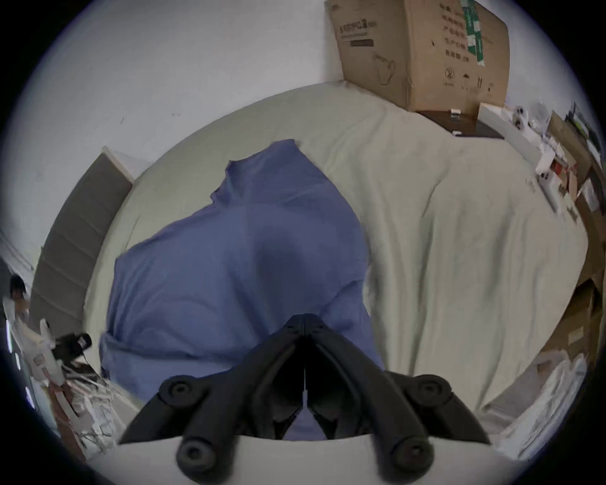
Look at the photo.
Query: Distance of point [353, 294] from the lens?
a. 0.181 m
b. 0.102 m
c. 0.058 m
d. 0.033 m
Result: a
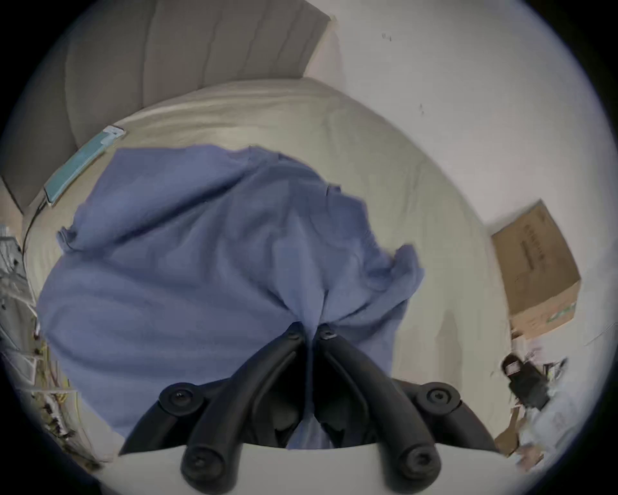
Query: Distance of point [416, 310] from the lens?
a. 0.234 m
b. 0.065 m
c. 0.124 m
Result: a
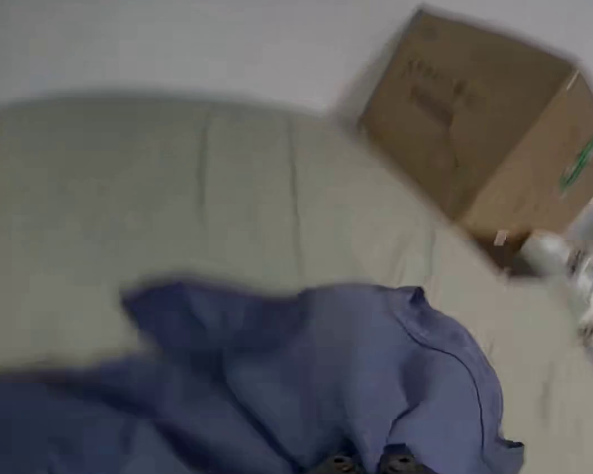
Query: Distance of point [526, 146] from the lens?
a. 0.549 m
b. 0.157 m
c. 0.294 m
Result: a
